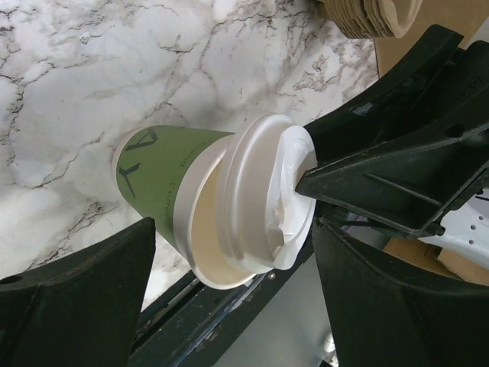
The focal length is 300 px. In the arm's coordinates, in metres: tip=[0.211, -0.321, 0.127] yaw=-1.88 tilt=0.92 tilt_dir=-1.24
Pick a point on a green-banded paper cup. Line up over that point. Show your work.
Green-banded paper cup: at (164, 180)
Going straight down, the gripper lands at: (233, 224)
Gap right in the image ≈ -0.013 m
Gap up in the image ≈ 0.018 m
Image right, in the arm's axes = (cos(yaw), sin(yaw)) = (cos(-1.88), sin(-1.88)) = (-0.304, -0.953)
Image up, in the arm's axes = (-sin(yaw), cos(yaw)) = (0.953, -0.304)
Move = gap right × image right + gap up × image up = -0.013 × (-0.304, -0.953) + 0.018 × (0.953, -0.304) = (0.021, 0.007) m
Target = tip + move = (0.211, -0.321) + (0.021, 0.007) = (0.232, -0.314) m
Length of the move = √(0.021² + 0.007²) = 0.022 m
Lined up before moving (within 0.02 m)? 0.022 ≥ 0.02, so no
